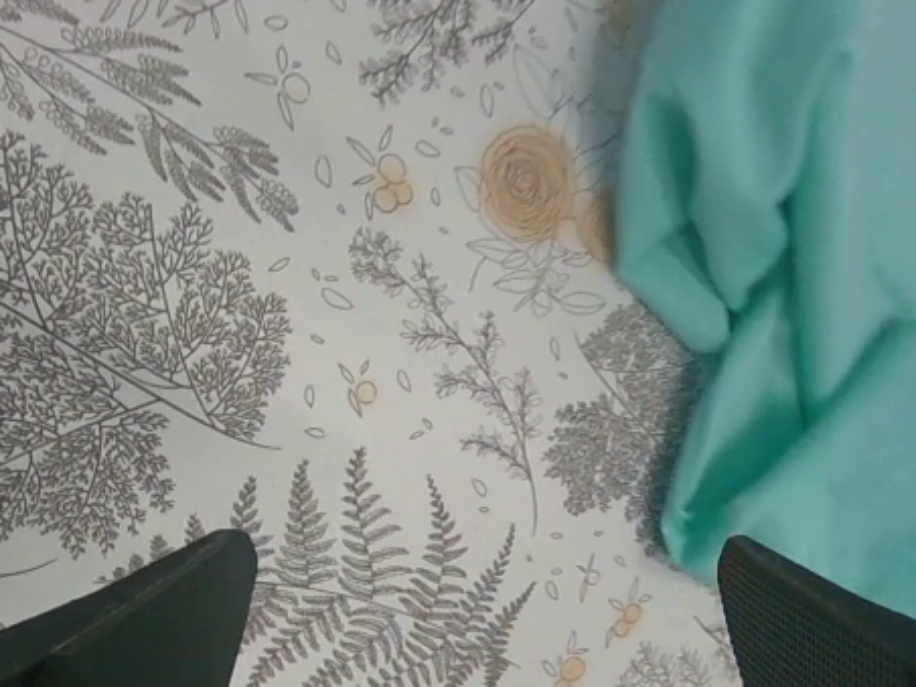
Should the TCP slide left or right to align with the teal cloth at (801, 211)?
right
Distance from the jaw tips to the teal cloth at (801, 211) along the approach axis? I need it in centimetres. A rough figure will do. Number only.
18
